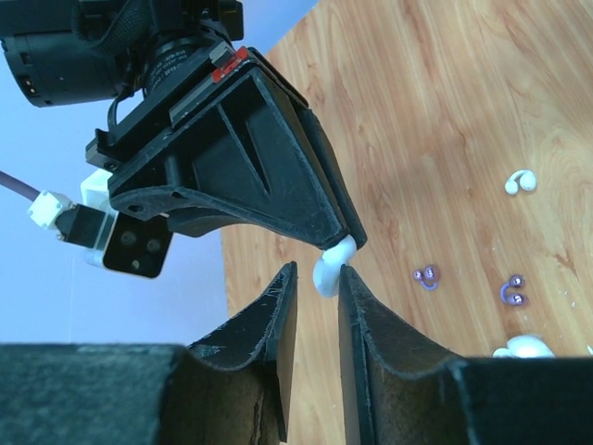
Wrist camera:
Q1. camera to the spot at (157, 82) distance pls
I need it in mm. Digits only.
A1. 209

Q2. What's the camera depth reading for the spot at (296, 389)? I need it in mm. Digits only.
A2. 536

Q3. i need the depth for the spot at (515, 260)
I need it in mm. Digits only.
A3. 361

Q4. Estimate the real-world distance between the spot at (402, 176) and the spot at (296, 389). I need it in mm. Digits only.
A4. 313

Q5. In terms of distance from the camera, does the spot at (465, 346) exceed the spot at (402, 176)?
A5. No.

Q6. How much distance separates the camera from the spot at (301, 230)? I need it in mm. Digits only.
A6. 153

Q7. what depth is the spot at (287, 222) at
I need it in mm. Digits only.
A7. 156

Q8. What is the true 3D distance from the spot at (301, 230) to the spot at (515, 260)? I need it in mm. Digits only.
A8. 293

